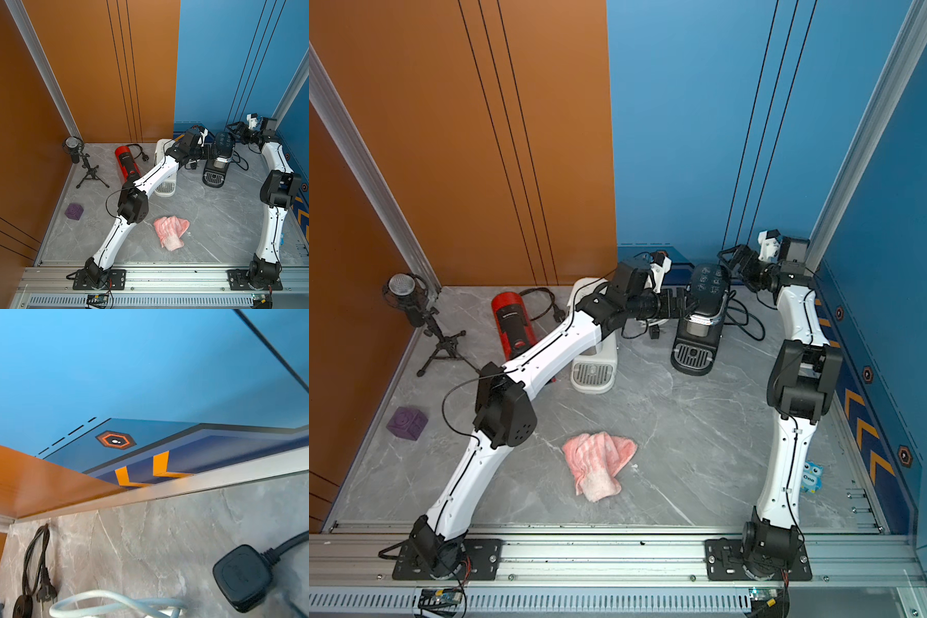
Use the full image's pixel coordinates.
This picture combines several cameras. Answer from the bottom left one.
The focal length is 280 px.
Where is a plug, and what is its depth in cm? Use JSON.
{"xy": [242, 575], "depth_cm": 24.4}
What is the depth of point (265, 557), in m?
0.255
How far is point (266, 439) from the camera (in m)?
0.291
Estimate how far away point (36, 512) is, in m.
0.787
